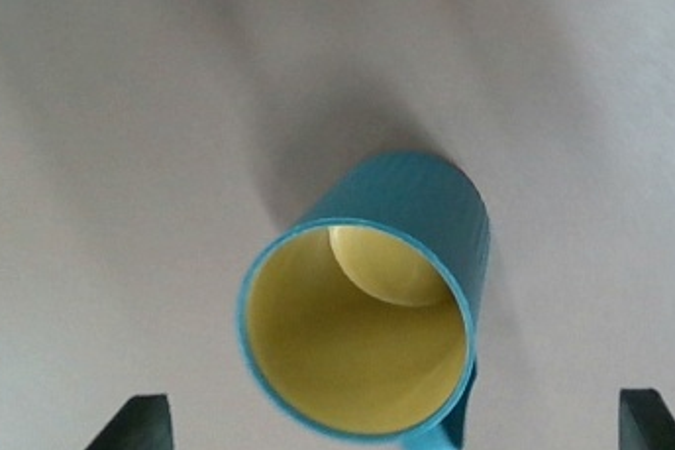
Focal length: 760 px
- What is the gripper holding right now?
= Nothing
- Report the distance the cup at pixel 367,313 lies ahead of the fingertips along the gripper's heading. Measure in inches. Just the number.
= 6.3
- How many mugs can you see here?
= There is one mug.
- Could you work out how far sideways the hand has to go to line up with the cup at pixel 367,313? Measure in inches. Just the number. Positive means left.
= 0.8
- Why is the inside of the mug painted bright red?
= The inside of the mug is actually yellow, not red.
